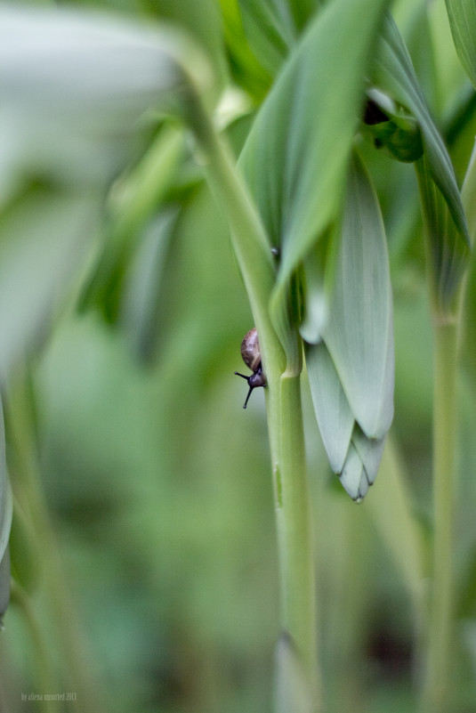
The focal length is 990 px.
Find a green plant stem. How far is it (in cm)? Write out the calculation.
Location: (277, 402)
Opposite edges: (201, 109), (317, 709)
Apparent size = √((317 - 201)² + (709 - 109)²) = 611 px
Actual size ≈ 11.6 cm
Depth = focal length · actual size / apparent size = 990 · 11.6 / 611 = 18.8 cm
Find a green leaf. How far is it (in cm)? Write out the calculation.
Location: (357, 344)
Opposite edges: (351, 497), (359, 160)
Apparent size = √((359 - 351)² + (497 - 160)²) = 337 px
Actual size ≈ 6.1 cm
Depth = focal length · actual size / apparent size = 990 · 6.1 / 337 = 17.9 cm
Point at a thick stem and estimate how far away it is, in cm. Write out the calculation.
Location: (296, 537)
Opposite edges: (286, 376), (315, 708)
Apparent size = √((315 - 286)² + (708 - 376)²) = 333 px
Actual size ≈ 6.5 cm
Depth = focal length · actual size / apparent size = 990 · 6.5 / 333 = 19.3 cm
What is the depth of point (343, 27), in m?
0.162
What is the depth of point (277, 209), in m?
0.184
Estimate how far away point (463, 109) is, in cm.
21.4
